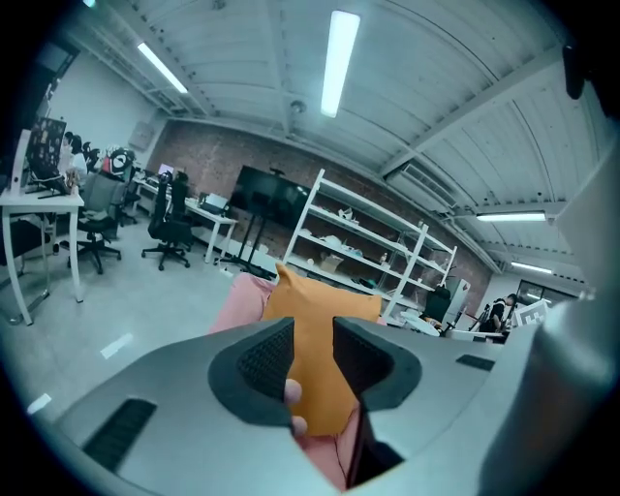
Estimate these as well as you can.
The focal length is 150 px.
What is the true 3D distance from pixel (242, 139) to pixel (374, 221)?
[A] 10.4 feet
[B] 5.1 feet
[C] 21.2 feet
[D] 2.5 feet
A
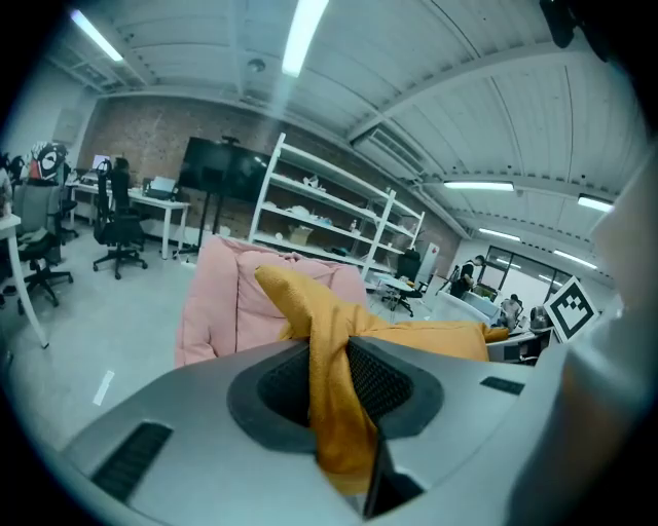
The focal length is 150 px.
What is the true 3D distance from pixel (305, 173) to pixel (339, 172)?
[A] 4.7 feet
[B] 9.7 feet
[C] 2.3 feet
C
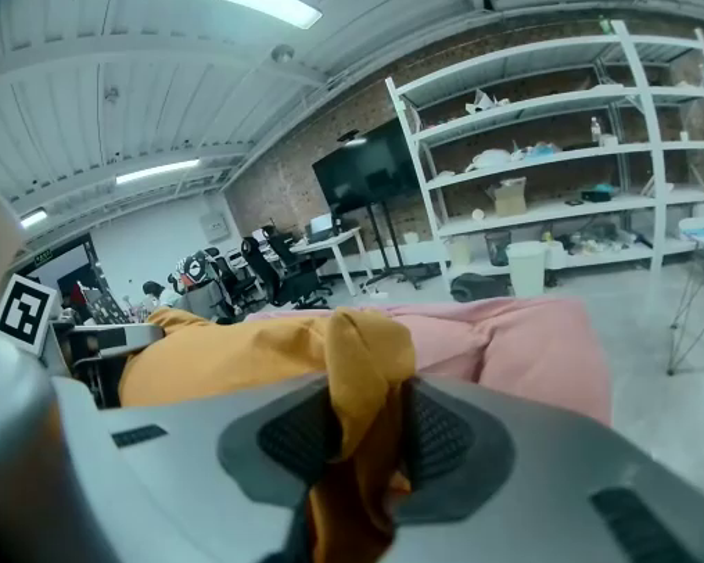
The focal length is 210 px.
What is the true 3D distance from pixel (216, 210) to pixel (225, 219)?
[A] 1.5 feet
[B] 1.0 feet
B
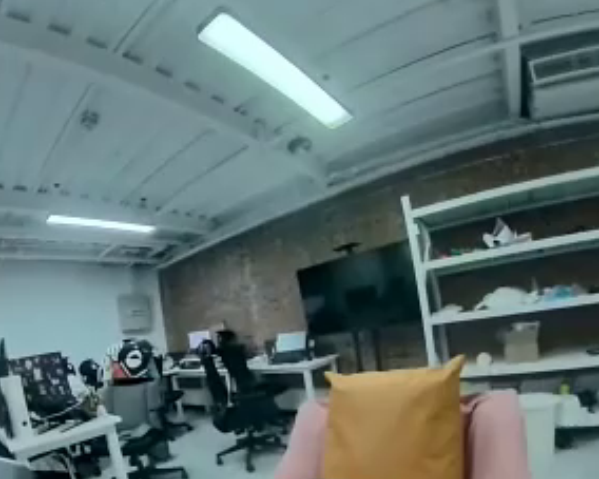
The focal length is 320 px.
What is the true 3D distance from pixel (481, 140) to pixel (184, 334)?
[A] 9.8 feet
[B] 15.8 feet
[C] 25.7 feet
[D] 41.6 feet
B
